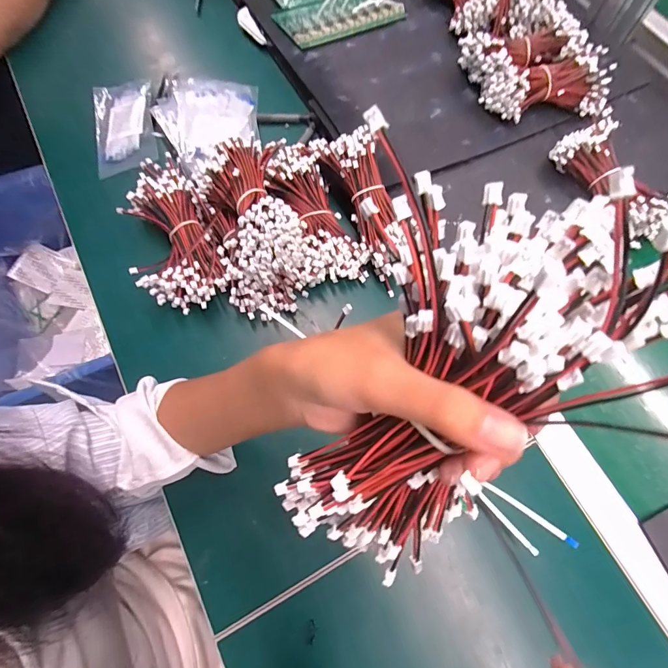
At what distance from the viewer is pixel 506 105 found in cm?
49.9

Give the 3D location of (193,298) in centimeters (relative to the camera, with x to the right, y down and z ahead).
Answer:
(-14.8, -3.8, 40.7)

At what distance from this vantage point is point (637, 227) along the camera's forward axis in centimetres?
45.5

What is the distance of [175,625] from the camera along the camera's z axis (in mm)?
382

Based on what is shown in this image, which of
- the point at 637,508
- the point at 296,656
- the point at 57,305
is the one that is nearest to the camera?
the point at 296,656

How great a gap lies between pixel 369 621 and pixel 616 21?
34.57 inches

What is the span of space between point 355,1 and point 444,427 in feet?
2.222

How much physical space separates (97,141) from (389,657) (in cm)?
64.9

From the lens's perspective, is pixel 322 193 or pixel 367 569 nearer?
pixel 367 569

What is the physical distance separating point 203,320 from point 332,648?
1.091ft

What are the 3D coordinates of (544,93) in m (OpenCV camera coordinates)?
(0.287, -0.328, 0.513)

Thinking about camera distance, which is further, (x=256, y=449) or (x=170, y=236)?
(x=170, y=236)

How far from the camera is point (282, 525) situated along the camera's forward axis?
0.361 m

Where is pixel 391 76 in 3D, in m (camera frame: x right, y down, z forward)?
(0.080, -0.357, 0.526)

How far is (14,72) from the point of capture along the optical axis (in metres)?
0.524

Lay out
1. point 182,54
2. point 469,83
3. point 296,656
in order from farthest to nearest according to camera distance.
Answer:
point 182,54 > point 469,83 > point 296,656

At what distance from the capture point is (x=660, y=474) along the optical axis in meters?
0.382

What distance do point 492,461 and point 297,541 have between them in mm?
280

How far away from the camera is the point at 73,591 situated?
0.811 ft

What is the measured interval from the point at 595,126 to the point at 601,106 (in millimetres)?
100

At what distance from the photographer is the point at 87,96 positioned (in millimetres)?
523

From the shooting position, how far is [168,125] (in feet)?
1.598

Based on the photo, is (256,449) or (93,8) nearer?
(256,449)
